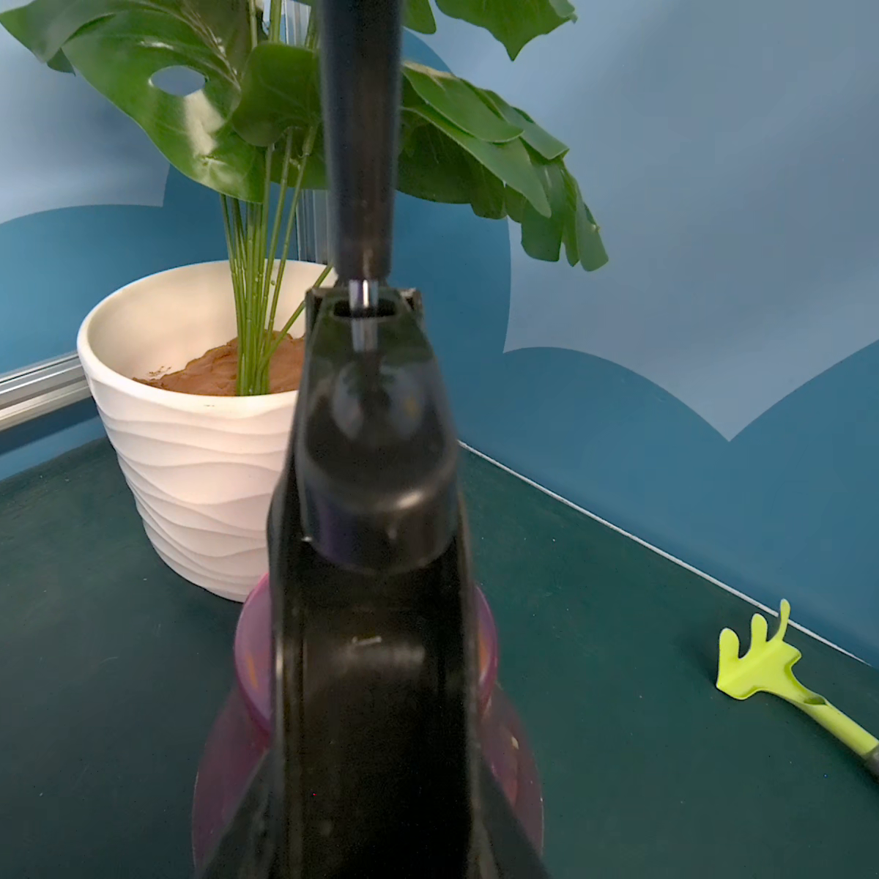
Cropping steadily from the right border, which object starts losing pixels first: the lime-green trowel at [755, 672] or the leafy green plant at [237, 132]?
the lime-green trowel
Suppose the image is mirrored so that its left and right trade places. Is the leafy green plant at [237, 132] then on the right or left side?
right
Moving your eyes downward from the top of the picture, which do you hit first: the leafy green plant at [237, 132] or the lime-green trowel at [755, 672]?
the leafy green plant
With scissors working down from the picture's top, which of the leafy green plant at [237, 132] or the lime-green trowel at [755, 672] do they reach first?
the leafy green plant
